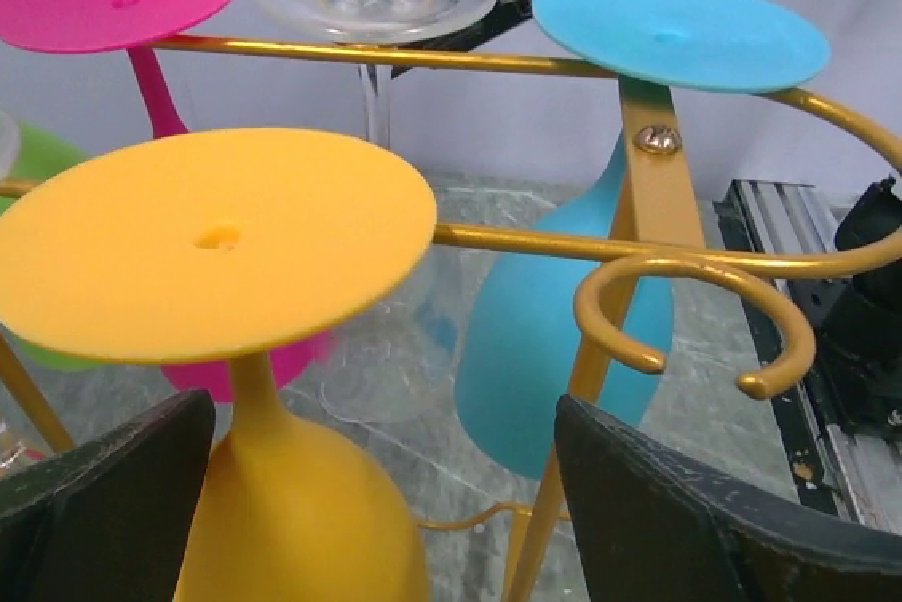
[request] How far left/right must the TCP travel to sit in line with the stem @ (x=165, y=118)?
A: 8 cm right
B: 8 cm left
[reply] B
[request] Please tell me the depth of the stem @ (x=165, y=118) as seen from the camera.
A: 43 cm
B: 30 cm
C: 22 cm
D: 60 cm
[reply] C
